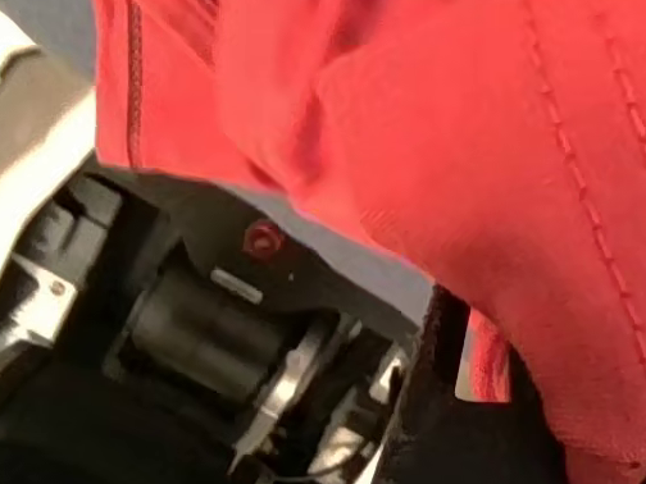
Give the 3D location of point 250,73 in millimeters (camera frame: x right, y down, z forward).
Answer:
(-17, -40, 200)

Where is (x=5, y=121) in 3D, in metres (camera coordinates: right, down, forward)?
(-0.236, -0.094, 0.681)

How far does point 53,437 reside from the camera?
49.1 cm

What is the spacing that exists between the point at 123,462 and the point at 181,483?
33 millimetres

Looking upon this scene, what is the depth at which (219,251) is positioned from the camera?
0.67 meters

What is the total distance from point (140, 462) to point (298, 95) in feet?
1.15

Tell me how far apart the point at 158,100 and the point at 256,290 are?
449 mm

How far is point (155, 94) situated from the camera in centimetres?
24.0

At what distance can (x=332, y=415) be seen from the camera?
82.2 centimetres

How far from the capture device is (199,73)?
0.754ft

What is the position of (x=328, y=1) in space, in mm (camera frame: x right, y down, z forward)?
(1, -55, 190)

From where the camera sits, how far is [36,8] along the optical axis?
0.868 ft

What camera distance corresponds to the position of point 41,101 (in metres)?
0.66

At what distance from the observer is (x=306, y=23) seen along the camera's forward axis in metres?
0.20

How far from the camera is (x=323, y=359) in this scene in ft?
2.56
